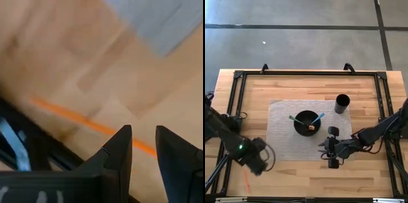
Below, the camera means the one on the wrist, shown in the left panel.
> Which way should I jog the tool to line it up with the orange strip located at x=77, y=117, left or right? Reply in plain English.
Left.
> How far ahead of your fingertips is the orange strip located at x=77, y=117, counting only the way the gripper faces? Reply in plain English.
About 5 in, forward only.
